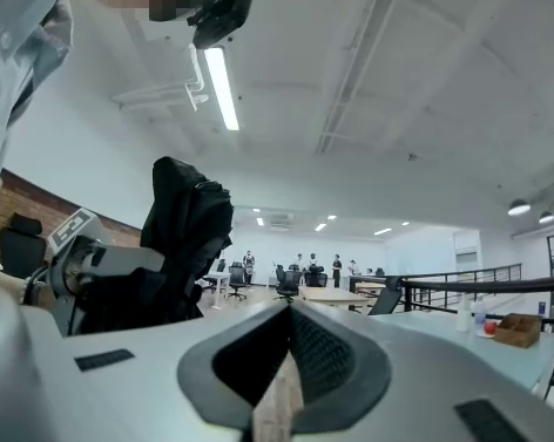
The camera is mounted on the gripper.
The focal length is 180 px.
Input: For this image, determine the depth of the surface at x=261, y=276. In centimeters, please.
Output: approximately 574.0 centimeters
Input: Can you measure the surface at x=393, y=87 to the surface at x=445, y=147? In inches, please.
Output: approximately 86.3 inches
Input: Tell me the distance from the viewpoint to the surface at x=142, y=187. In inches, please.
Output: approximately 110.0 inches
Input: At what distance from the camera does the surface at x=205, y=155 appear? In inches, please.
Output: approximately 146.6 inches
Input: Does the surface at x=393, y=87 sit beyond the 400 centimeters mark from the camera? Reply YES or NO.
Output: NO
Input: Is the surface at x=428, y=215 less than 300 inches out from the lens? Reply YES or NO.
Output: YES
